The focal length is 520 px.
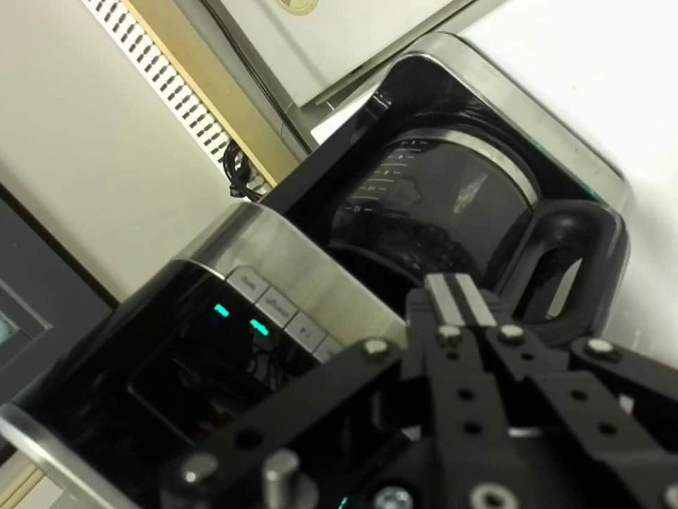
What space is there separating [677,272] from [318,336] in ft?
1.054

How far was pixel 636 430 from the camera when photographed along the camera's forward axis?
0.285 feet

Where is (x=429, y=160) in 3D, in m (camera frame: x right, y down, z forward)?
(0.058, -0.060, 0.333)

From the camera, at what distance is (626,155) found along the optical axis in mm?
355

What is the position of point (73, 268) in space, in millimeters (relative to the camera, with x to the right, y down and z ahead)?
(-265, 14, 529)

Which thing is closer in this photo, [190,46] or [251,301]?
[251,301]

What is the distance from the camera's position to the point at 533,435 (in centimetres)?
9.6

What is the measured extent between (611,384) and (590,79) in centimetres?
29.3

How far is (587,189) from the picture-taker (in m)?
0.336

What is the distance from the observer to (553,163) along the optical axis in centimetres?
33.8

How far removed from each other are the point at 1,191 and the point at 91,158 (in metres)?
0.089

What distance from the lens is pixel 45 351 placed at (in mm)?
498

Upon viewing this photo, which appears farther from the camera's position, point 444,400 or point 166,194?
point 166,194

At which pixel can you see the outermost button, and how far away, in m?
(248, 285), 0.211 m

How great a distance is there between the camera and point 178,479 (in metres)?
0.082

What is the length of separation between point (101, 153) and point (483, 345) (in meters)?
0.529

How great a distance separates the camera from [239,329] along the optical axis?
0.667 feet

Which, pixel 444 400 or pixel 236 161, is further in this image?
pixel 236 161
